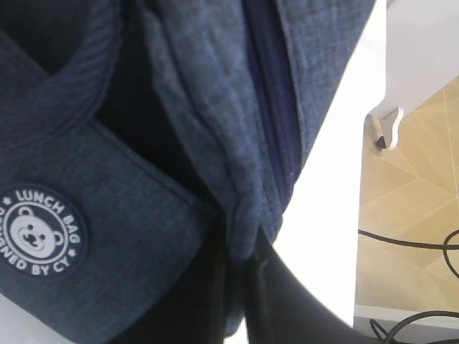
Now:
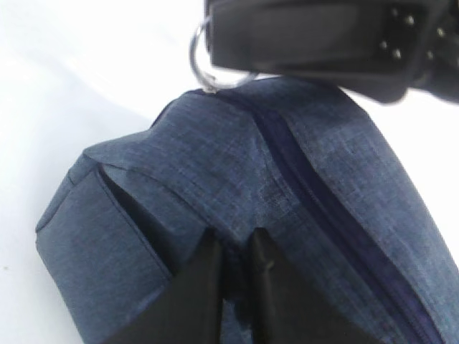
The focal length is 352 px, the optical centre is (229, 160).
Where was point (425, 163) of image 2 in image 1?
out of view
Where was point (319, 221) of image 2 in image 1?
out of view
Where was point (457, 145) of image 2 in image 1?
out of view
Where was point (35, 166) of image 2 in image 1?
out of view
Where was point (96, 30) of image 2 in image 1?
out of view
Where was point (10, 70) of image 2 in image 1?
out of view
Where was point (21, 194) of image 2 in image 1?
out of view
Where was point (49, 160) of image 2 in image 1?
out of view
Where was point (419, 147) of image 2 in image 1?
out of view
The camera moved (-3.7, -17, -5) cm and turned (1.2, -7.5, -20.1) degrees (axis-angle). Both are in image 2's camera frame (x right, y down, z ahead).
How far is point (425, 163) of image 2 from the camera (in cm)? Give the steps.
In image 1: out of view, so can't triangulate
Depth: about 44.1 cm
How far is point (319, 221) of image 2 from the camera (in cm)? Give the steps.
In image 1: out of view, so can't triangulate
Depth: about 12.1 cm
